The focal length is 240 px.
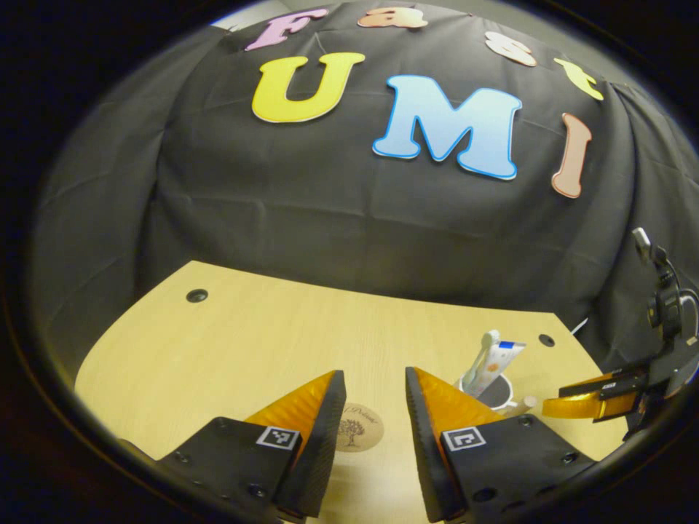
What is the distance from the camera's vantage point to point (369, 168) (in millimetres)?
609

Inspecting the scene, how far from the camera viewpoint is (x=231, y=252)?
73.5cm

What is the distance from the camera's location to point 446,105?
49.3cm

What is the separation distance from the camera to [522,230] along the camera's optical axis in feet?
1.85

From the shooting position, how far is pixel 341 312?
51.0 centimetres

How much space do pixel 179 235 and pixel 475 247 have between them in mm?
1058

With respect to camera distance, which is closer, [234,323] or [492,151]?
[234,323]

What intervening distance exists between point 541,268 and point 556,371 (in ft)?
1.43

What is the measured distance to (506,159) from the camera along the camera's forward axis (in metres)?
0.50

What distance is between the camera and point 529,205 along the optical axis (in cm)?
53.4

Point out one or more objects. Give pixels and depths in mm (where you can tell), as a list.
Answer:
- coaster (357, 427): 249 mm
- cup (495, 393)
- toothpaste tube (498, 362)
- desktop (240, 343): 379 mm

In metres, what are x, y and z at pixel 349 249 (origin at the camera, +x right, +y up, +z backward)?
(0.001, 0.043, -0.687)

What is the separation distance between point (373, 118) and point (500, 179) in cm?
42.5

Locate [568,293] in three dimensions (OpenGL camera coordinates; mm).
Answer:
(825, -135, -587)

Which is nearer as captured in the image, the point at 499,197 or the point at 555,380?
the point at 555,380

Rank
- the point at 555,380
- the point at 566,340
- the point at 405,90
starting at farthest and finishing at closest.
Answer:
the point at 405,90 → the point at 566,340 → the point at 555,380

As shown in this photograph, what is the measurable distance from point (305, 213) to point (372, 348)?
1.528 feet

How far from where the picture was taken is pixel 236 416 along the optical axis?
23.6 cm
